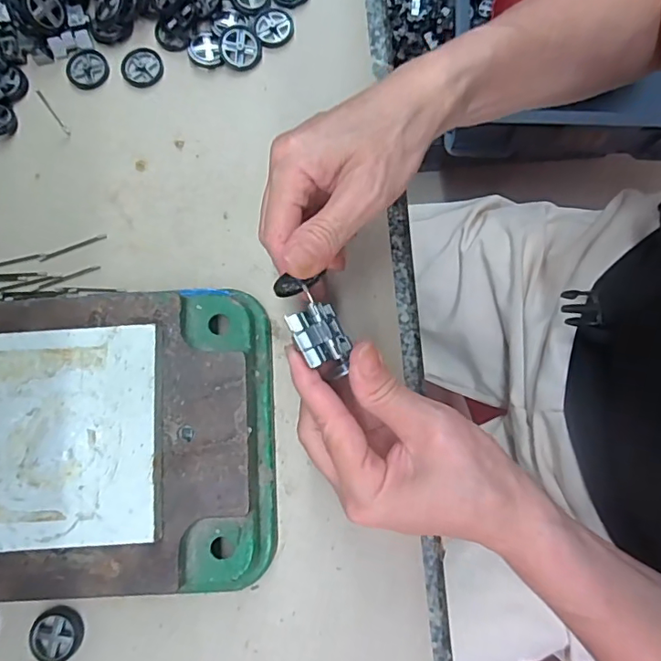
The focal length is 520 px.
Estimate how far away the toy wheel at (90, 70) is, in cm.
35.2
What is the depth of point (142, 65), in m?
0.348
